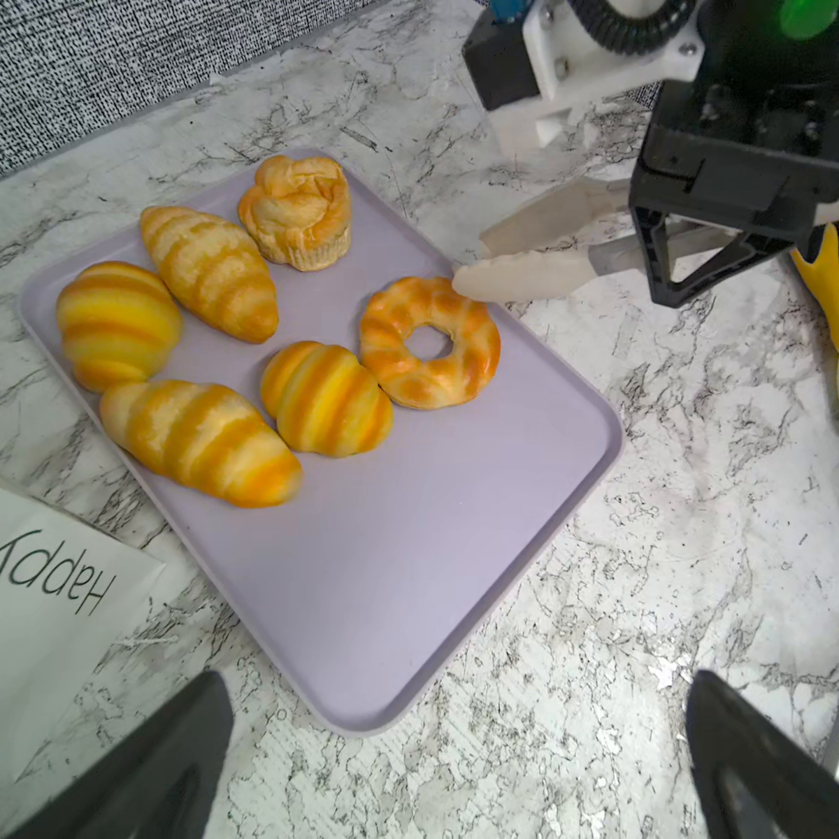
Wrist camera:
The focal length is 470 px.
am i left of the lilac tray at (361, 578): No
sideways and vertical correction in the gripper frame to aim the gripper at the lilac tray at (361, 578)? 0.054m left, 0.116m down
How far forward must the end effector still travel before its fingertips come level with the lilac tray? About 0.157m
